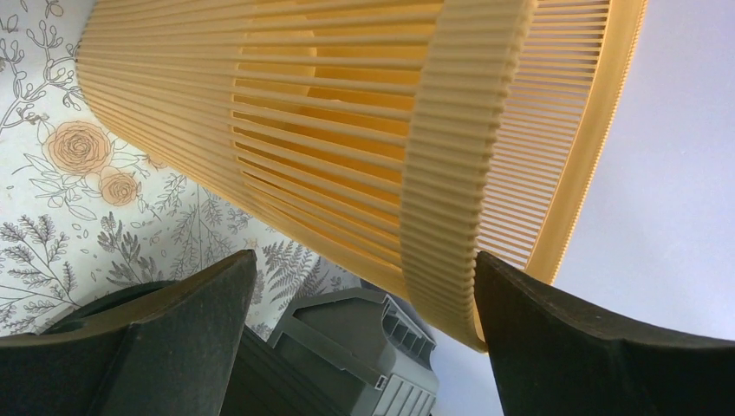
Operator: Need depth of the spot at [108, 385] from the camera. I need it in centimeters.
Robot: 6.5 centimeters
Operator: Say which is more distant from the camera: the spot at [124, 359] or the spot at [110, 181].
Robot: the spot at [110, 181]
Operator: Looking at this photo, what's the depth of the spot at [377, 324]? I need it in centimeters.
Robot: 46.7 centimeters
